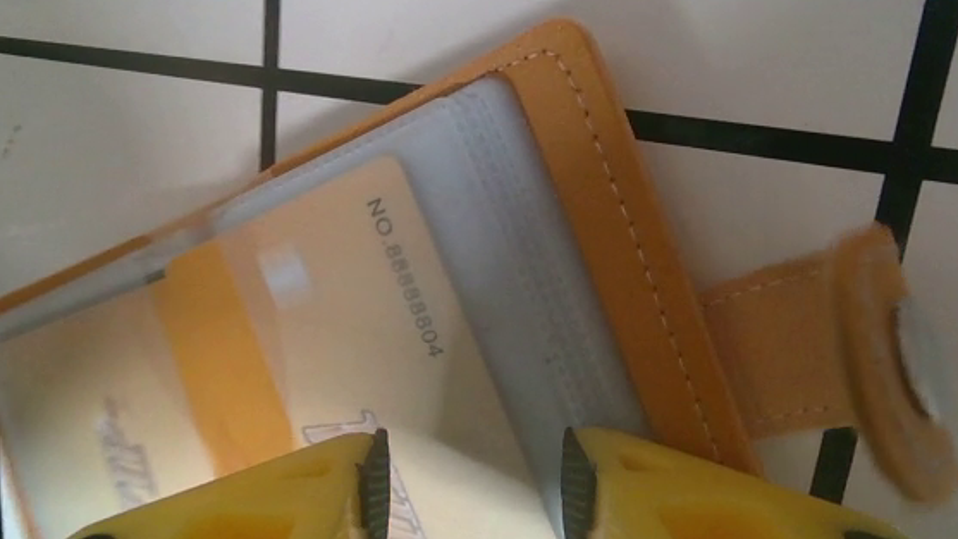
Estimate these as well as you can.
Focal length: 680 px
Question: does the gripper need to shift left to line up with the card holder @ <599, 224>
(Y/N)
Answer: N.

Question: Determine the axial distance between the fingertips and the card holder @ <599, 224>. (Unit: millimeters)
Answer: 12 mm.

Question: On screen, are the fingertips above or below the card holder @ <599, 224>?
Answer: Below.

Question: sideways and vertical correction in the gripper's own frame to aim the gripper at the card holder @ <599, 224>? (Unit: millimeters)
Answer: Right 16 mm, up 31 mm.

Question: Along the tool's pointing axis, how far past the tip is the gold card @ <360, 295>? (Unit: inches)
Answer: 0.8 in.

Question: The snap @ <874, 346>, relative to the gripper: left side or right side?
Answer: Right.

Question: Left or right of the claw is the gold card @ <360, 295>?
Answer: Left.

